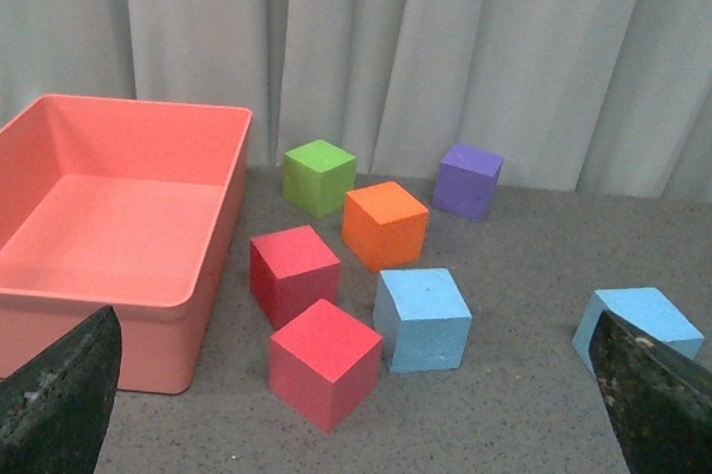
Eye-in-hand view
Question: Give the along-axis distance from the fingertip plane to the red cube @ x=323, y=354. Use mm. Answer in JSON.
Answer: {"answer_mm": 217}

